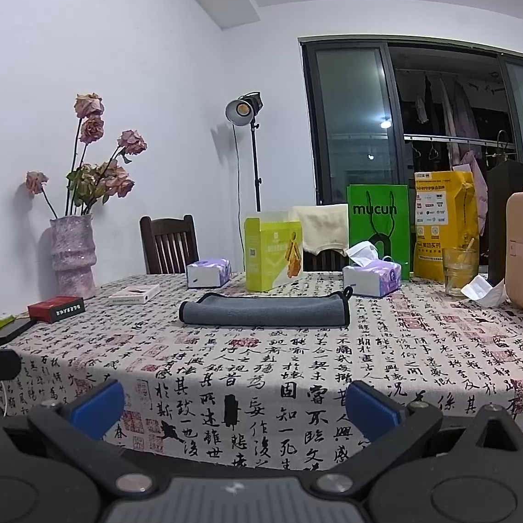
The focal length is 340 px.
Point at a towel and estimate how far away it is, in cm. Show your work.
Pixel: (323, 222)
Edges: (318, 205), (318, 253)
Size in the image = 253 - 205 = 48 px
True size ~ 25.8 cm
Depth = focal length * true size / size in the image = 340 * 25.8 / 48 = 182.8 cm
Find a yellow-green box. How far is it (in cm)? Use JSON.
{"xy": [274, 254], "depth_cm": 87.0}
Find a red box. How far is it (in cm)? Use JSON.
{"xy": [60, 307], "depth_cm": 70.2}
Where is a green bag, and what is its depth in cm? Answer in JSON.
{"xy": [376, 208], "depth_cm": 87.1}
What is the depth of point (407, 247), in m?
0.873
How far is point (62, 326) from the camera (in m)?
0.653
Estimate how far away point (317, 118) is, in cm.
220.9
